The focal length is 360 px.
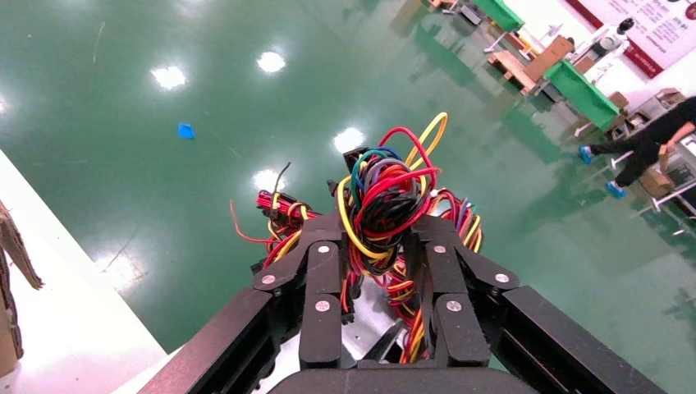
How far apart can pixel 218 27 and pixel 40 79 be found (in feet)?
3.36

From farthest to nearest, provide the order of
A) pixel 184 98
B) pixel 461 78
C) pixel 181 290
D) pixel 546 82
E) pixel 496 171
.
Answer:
pixel 546 82
pixel 461 78
pixel 496 171
pixel 184 98
pixel 181 290

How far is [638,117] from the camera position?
460.8cm

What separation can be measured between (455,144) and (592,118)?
9.435 ft

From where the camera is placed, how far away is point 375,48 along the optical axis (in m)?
3.09

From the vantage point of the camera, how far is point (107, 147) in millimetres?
1308

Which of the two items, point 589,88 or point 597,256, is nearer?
point 597,256

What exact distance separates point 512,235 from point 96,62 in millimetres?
2467

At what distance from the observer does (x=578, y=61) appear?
14.897 feet

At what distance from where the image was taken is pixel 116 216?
118.1cm

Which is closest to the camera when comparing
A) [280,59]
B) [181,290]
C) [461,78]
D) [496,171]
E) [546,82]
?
[181,290]

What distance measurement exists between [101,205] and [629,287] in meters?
3.53

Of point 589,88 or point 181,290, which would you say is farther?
point 589,88

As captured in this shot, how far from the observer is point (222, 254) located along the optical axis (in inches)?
51.17

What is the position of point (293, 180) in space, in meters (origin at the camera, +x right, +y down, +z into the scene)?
(-0.269, -0.099, 1.694)

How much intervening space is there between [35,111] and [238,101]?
2.643 ft

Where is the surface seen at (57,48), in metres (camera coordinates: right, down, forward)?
(-1.186, -0.616, 1.433)

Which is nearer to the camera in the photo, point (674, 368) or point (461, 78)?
point (674, 368)

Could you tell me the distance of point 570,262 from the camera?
101.75 inches

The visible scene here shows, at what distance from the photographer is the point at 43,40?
1422mm

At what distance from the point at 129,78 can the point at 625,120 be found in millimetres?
5522

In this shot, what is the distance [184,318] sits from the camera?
1.11 m

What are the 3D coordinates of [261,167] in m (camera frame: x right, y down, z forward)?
(-0.407, -0.152, 1.638)
